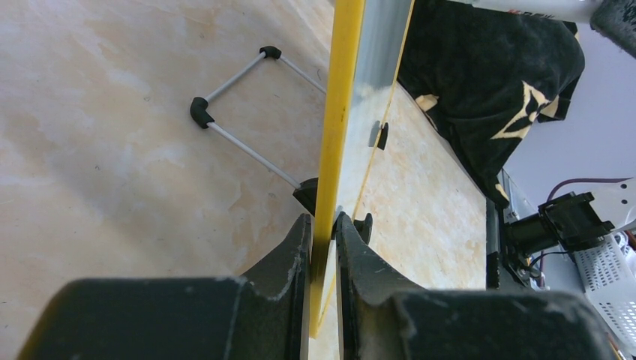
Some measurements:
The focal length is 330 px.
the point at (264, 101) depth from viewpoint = 30.4 cm
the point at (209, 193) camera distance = 21.7 cm
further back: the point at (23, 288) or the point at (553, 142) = the point at (553, 142)
